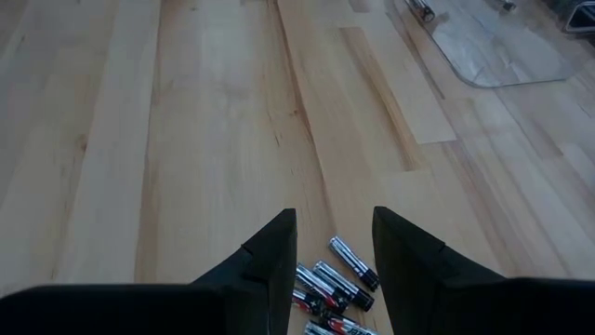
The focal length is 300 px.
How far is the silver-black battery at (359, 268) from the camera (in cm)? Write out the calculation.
True size: about 4.3 cm
Opposite edges: (330, 239), (377, 286)
Size in pixels = sqrt((377 - 330)^2 + (286 - 239)^2) = 66 px
Depth = focal length * true size / size in pixels = 300 * 4.3 / 66 = 19.5 cm
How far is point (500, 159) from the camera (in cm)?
26.9
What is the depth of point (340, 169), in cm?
24.9
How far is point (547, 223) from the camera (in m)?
0.238
